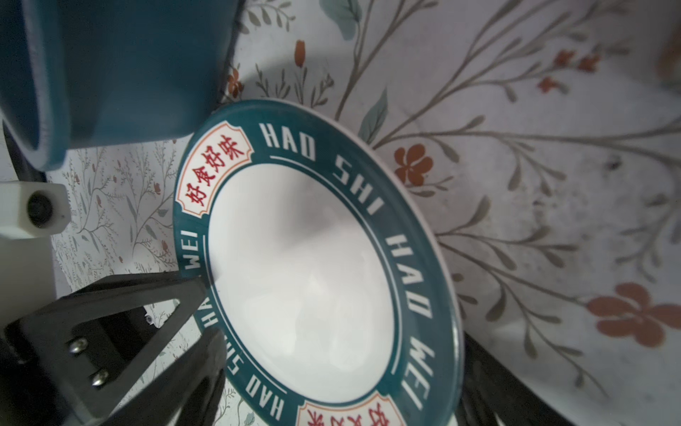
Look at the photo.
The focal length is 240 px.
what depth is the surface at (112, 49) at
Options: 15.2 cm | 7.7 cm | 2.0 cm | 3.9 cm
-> 7.7 cm
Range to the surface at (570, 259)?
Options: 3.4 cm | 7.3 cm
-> 7.3 cm
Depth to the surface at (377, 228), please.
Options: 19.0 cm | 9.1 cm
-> 9.1 cm
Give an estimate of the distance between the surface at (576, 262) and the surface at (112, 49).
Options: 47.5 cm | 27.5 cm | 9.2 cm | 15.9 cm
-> 15.9 cm
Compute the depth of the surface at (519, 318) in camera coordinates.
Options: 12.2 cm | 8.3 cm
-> 8.3 cm
